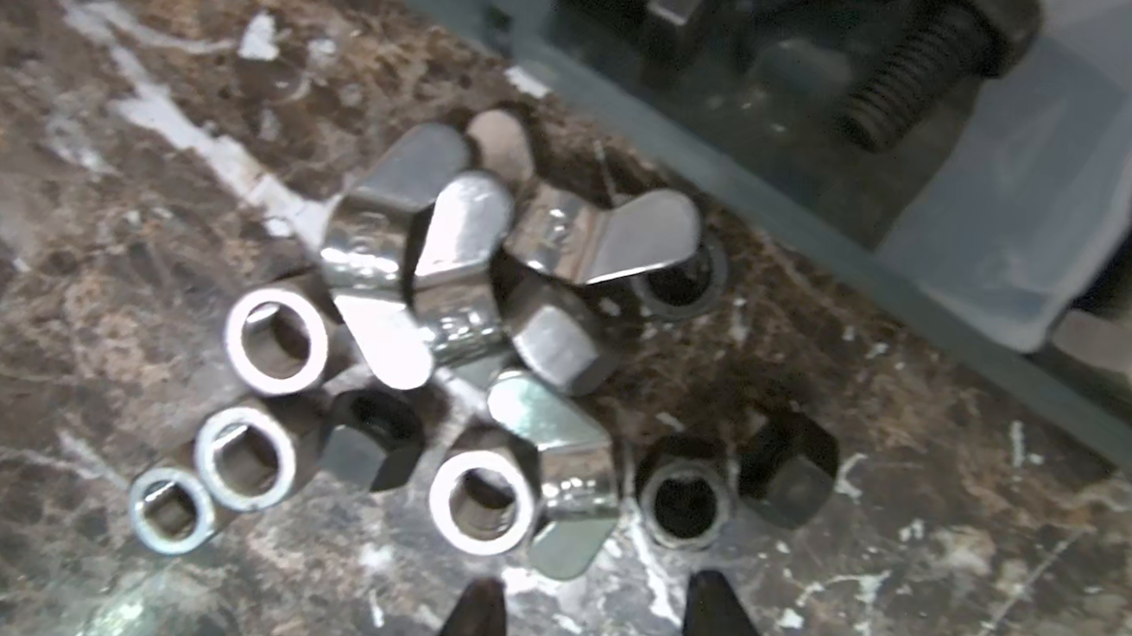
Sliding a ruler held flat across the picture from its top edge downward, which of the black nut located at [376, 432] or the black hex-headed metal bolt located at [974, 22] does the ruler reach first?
The black hex-headed metal bolt
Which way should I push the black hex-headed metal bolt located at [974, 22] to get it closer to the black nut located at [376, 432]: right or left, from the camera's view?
Left
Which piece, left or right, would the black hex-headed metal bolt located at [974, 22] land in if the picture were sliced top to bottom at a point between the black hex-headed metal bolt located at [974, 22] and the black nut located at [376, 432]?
Right
